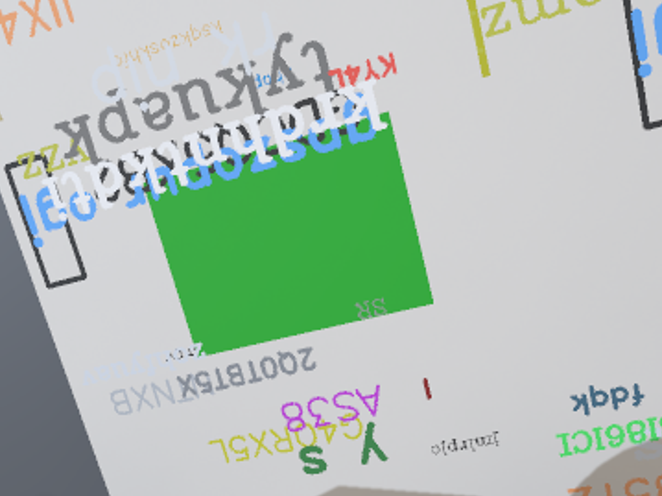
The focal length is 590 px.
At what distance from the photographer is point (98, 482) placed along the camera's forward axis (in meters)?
0.143

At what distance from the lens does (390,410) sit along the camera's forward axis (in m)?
0.116

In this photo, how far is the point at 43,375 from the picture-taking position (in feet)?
0.462

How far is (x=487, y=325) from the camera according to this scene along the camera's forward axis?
11.2 centimetres

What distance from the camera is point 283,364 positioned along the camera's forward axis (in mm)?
117

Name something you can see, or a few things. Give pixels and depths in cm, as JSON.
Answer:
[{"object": "book", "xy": [358, 198], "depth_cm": 11.2}]
